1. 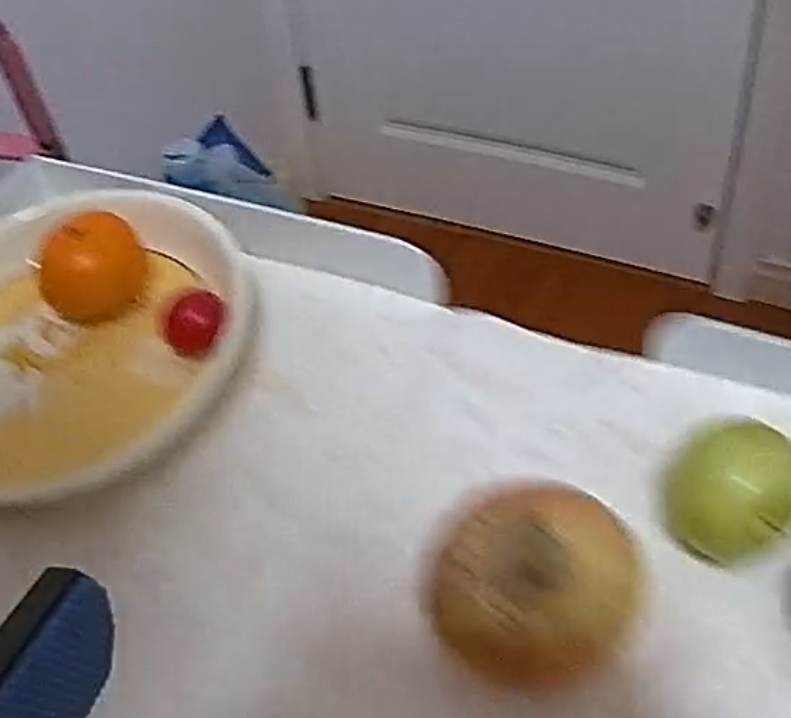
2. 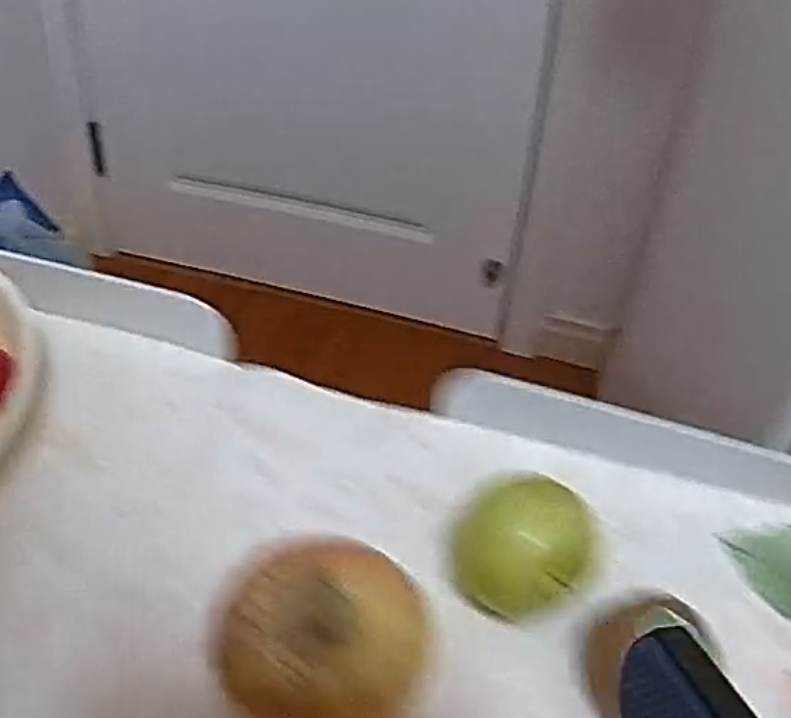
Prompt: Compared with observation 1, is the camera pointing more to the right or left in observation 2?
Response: Right

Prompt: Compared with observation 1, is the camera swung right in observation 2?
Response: Yes

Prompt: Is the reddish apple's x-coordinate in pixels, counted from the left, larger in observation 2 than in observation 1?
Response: No

